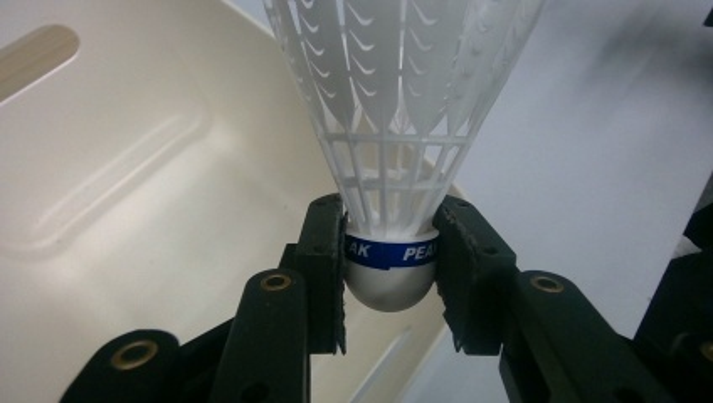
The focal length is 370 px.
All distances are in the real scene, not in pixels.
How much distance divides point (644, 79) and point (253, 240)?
414 mm

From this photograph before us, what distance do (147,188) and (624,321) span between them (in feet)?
1.27

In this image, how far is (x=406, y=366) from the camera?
0.429 ft

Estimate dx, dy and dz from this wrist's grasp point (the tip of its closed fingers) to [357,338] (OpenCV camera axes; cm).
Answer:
(-0.9, 9.0, 14.6)

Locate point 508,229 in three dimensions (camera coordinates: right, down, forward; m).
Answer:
(0.127, 0.023, 0.304)

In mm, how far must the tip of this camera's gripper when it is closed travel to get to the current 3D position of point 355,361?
178

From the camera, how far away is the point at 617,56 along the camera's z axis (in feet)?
1.24

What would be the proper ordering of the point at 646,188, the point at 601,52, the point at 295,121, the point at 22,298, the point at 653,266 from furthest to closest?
1. the point at 601,52
2. the point at 646,188
3. the point at 653,266
4. the point at 22,298
5. the point at 295,121

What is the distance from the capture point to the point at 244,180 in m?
0.29

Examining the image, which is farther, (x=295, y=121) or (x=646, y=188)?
(x=646, y=188)

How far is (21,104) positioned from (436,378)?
12.48 inches

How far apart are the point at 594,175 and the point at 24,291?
456mm

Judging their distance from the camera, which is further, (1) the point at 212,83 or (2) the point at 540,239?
(2) the point at 540,239

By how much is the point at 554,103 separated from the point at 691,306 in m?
0.23

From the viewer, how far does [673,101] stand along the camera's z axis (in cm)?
36.1

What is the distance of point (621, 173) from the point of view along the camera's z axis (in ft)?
1.08

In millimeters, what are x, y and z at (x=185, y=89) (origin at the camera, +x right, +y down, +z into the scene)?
(-131, -86, 278)

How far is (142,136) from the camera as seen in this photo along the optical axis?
0.935 ft

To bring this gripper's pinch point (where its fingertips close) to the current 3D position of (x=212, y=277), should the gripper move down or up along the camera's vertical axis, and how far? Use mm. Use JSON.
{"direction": "down", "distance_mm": 48}

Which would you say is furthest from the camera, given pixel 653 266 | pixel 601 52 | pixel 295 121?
pixel 601 52

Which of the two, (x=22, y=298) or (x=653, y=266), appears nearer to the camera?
(x=22, y=298)

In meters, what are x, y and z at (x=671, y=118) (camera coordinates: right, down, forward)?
(0.308, -0.082, 0.354)

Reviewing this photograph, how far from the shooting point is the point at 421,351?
0.418 ft

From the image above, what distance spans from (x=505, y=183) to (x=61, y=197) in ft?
1.15

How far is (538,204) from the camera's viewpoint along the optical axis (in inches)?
12.35

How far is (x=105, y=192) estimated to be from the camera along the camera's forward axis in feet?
0.91

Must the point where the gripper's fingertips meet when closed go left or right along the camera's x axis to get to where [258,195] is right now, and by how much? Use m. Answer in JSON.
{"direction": "left", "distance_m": 0.087}
